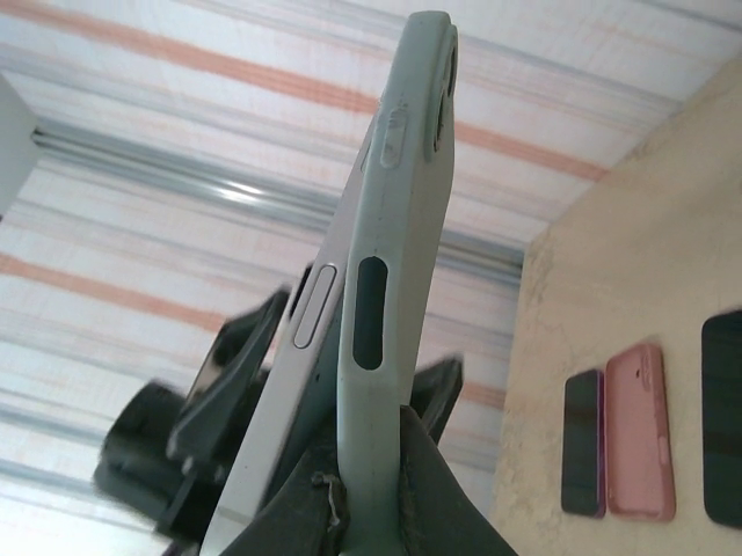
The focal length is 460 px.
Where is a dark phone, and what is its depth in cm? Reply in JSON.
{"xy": [583, 475], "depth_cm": 46.1}
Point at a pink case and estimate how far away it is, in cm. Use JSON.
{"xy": [640, 483], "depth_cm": 38.6}
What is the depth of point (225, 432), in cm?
21.3
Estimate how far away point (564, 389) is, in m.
0.563
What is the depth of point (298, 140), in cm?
71.2
